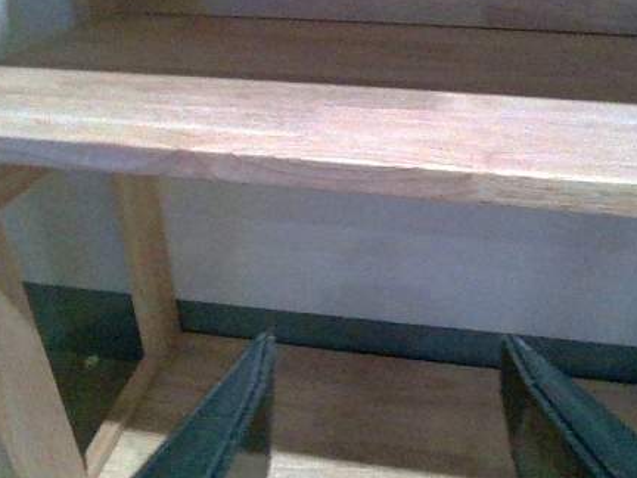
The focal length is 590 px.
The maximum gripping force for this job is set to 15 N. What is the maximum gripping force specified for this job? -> 15 N
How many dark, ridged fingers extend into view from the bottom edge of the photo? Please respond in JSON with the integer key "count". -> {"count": 2}
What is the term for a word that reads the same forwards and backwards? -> A word that reads the same forwards and backwards is called a palindrome.
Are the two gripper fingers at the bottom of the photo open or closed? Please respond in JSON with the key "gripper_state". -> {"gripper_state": "open"}
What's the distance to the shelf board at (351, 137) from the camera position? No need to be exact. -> 0.30 metres
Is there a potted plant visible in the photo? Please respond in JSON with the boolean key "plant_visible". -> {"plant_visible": false}
